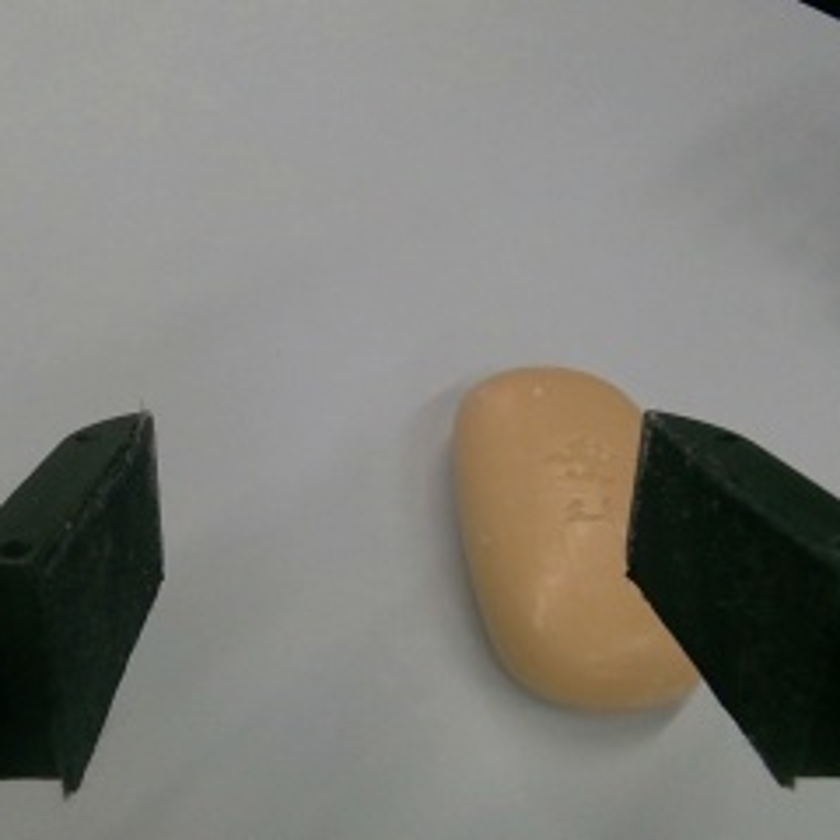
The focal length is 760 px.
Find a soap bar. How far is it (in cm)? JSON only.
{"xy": [547, 428], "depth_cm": 19.3}
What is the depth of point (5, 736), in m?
0.07
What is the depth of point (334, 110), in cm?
30.7
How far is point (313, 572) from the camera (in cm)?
19.0
